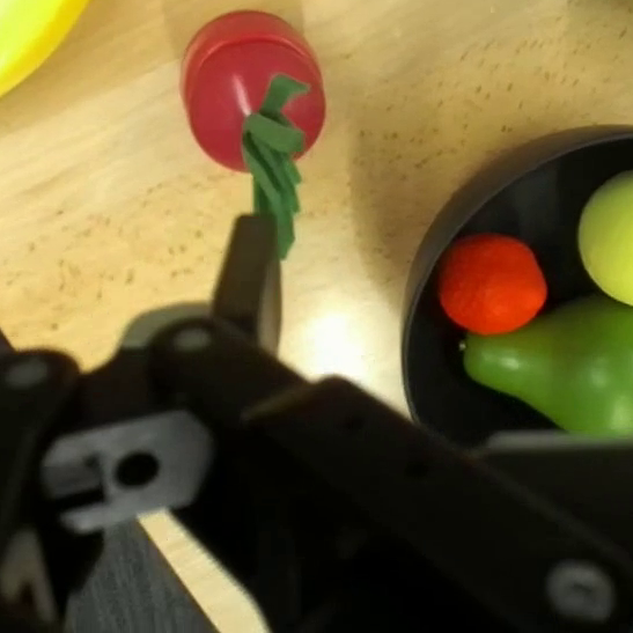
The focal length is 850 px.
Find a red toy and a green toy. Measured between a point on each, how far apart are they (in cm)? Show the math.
Red toy: pixel (494, 289), depth ≈ 34.0 cm
Green toy: pixel (591, 362), depth ≈ 35.0 cm
Offset across the image ≈ 5.2 cm
Depth offset = 35.0 - 34.0 = 1.0 cm
Total distance = √(offset across the image² + depth offset²) = √(5.2² + 1.0²) = 5.3 cm
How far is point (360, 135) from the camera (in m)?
0.353
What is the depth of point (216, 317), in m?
0.118
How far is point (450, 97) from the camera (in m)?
0.354
